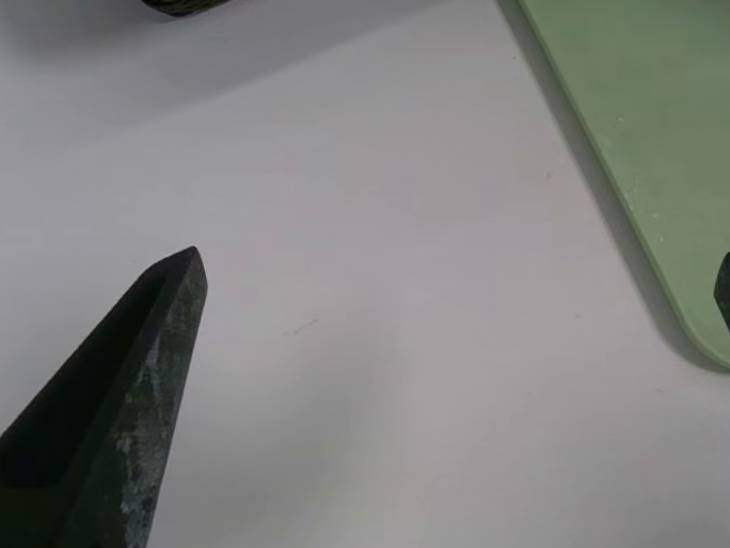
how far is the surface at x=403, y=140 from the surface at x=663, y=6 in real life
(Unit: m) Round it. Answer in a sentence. The distance from the surface at x=663, y=6 to the surface at x=403, y=140 is 0.14 meters.
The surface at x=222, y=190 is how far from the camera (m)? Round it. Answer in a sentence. The scene depth at the surface at x=222, y=190 is 0.34 meters.
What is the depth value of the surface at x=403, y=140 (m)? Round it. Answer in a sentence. The z-distance from the camera to the surface at x=403, y=140 is 0.33 meters.
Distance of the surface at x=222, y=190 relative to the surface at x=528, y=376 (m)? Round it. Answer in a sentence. The real-world distance between the surface at x=528, y=376 and the surface at x=222, y=190 is approximately 0.17 meters.
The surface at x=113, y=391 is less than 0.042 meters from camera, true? no
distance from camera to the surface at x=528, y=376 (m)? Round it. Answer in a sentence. The z-distance from the camera to the surface at x=528, y=376 is 0.28 meters.
